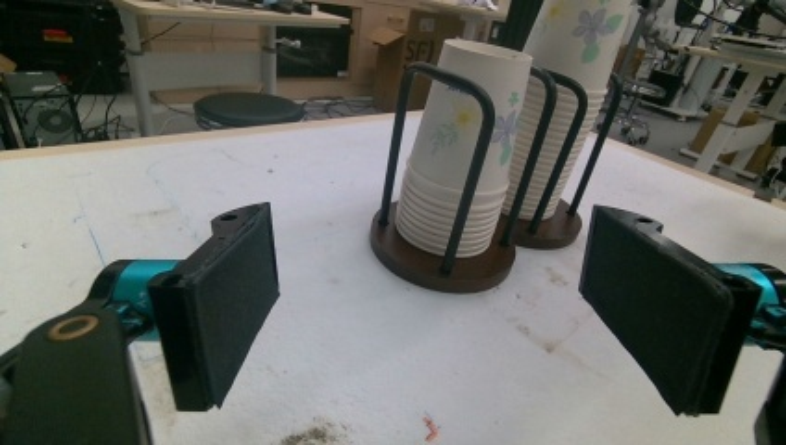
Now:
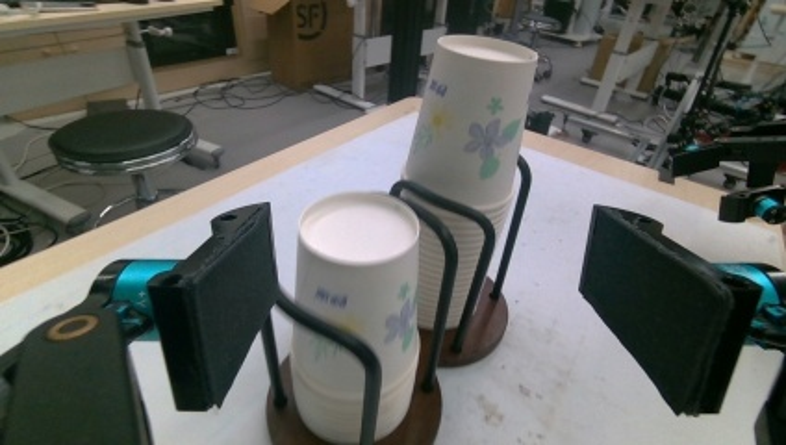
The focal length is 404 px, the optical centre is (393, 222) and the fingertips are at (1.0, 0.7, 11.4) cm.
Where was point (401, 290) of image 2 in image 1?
[511, 96]
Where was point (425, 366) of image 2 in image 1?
[504, 226]
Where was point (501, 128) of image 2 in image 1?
[606, 18]
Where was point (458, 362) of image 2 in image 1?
[532, 243]
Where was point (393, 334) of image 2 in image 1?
[497, 138]
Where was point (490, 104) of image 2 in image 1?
out of view
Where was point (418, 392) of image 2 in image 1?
[495, 242]
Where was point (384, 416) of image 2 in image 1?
[469, 235]
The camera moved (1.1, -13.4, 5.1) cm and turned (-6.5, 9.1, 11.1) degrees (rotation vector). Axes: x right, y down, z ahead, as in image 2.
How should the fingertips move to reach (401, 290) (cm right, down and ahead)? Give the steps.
Same point in image 1: (511, 96)
Lens distortion: small
With the camera's turn undone = (511, 96) rotated by (6.5, -9.1, -11.1) degrees = (417, 33)
Shift in y = 33 − 290 = -257 px
Pixels from centre = 33 − 222 = -189 px
Depth = (focal length × move down − pixels from centre × move ahead) / shift = (404 × (-13.4) − (-189) × 5.1) / (-257) = (-5413.6 − (-963.9)) / (-257) = -4449.7 / (-257) = 17.3 cm
Right of the camera = (x − centre x) × depth / focal length = (401 − 393) × 17.3 / 404 = 0.3 cm
Down from the camera = (y − centre y) × depth / focal length = (290 − 222) × 17.3 / 404 = 2.9 cm
Offset = (right, down, depth) − fingertips = (0.3, 2.9, 17.3) − (1.0, 0.7, 11.4) = (-0.7, 2.2, 5.9) cm
Between the fingers? no
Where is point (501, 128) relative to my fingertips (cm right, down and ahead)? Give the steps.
Same point in image 1: (606, 18)
Lens distortion: small
With the camera's turn undone = (606, 18) rotated by (6.5, -9.1, -11.1) degrees = (495, -60)
Shift in y = -60 − 128 = -188 px
Pixels from centre = -60 − 222 = -282 px
Depth = (focal length × move down − pixels from centre × move ahead) / shift = (404 × (-13.4) − (-282) × 5.1) / (-188) = (-5413.6 − (-1438.2)) / (-188) = -3975.4 / (-188) = 21.1 cm
Right of the camera = (x − centre x) × depth / focal length = (501 − 393) × 21.1 / 404 = 5.6 cm
Down from the camera = (y − centre y) × depth / focal length = (128 − 222) × 21.1 / 404 = -4.9 cm
Offset = (right, down, depth) − fingertips = (5.6, -4.9, 21.1) − (1.0, 0.7, 11.4) = (4.6, -5.6, 9.7) cm
Between the fingers? no
